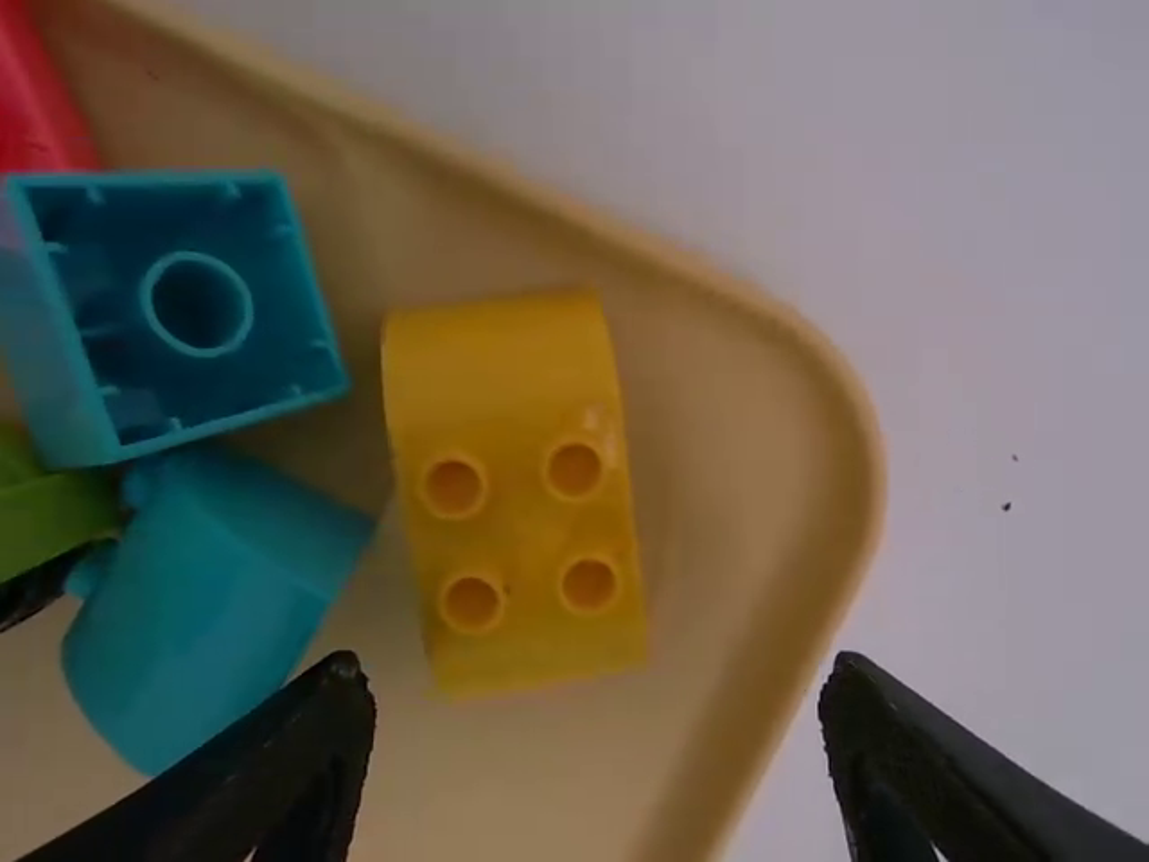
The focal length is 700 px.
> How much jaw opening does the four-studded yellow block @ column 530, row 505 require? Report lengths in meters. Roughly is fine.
Around 0.03 meters across.
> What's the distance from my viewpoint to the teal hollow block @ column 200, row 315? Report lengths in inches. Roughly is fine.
4 inches, roughly.
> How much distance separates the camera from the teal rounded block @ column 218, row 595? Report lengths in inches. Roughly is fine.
Around 4 inches.
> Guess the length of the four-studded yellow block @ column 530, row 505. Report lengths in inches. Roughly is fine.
Best guess, 2 inches.
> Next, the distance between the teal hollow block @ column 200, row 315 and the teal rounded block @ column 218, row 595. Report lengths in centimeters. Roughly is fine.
They're about 4 centimeters apart.
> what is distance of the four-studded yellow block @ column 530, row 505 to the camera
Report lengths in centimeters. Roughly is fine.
10 centimeters.
